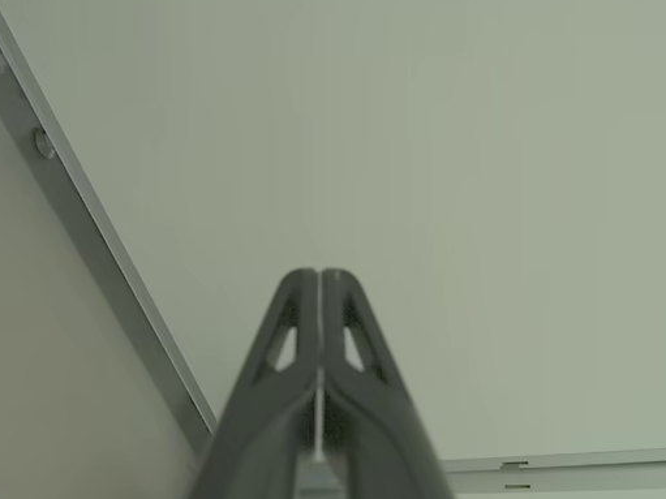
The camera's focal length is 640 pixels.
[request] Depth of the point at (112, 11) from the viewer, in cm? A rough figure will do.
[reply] 58 centimeters
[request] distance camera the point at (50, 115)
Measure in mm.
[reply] 654 millimeters
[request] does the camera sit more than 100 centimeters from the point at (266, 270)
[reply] no
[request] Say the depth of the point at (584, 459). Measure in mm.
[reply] 865 millimeters
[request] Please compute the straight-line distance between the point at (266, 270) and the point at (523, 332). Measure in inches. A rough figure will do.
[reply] 12 inches
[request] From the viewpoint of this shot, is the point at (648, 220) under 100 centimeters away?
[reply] yes
